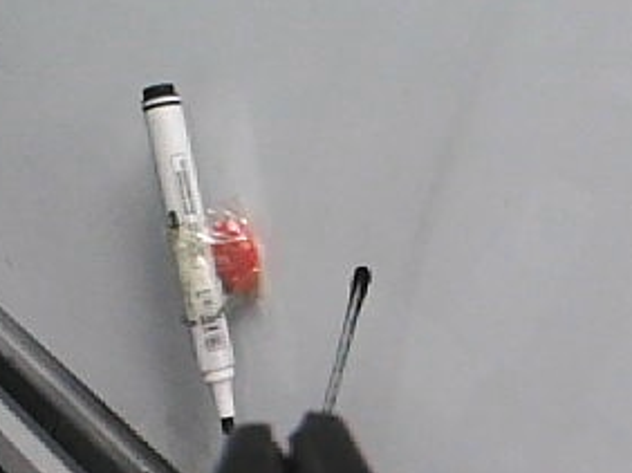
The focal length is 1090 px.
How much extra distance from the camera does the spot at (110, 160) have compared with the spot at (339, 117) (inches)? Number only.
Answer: 3
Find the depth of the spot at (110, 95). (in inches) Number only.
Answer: 19
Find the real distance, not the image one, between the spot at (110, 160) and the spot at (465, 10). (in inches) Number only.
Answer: 7
